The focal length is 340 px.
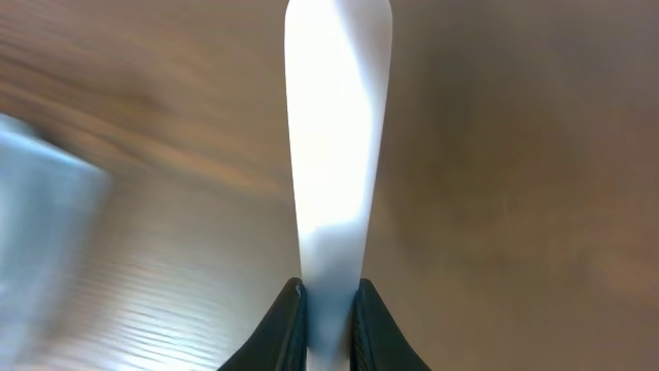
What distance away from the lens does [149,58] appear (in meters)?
0.285

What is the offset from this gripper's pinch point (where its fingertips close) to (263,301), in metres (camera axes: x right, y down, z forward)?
(-0.049, 0.056, 0.164)

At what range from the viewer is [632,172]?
0.286m

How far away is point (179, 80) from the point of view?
0.929ft

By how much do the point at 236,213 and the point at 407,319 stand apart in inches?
6.25

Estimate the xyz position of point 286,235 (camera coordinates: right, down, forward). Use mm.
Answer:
(-32, 41, 267)

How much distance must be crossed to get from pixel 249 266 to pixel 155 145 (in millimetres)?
126

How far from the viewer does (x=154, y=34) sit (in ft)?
0.947

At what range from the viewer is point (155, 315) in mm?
254

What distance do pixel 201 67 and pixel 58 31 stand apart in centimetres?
12.8

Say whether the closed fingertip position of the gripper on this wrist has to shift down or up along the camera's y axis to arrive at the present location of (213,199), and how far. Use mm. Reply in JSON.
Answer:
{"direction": "up", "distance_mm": 23}

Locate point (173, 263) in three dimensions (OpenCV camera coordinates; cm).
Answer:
(-12.0, 6.2, 26.1)

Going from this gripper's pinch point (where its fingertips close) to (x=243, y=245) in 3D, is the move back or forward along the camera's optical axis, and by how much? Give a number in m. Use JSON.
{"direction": "forward", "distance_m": 0.170}

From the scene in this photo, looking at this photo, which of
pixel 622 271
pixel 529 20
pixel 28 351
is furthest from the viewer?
pixel 529 20

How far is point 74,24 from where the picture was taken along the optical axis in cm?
28.7

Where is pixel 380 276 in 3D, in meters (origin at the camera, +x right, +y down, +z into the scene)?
(0.043, 0.073, 0.265)

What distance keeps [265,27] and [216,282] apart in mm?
220

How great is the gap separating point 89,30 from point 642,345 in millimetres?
527

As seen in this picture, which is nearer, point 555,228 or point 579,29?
point 555,228

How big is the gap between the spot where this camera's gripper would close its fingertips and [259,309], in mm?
182

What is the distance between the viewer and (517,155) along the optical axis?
0.285 metres

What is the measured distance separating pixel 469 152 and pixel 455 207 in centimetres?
5.0

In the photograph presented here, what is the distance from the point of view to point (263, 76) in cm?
28.6

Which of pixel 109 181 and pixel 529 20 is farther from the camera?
pixel 529 20

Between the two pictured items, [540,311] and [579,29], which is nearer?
[540,311]

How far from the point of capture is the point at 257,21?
29.4cm

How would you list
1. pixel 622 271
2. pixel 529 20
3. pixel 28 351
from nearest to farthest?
pixel 28 351 → pixel 622 271 → pixel 529 20
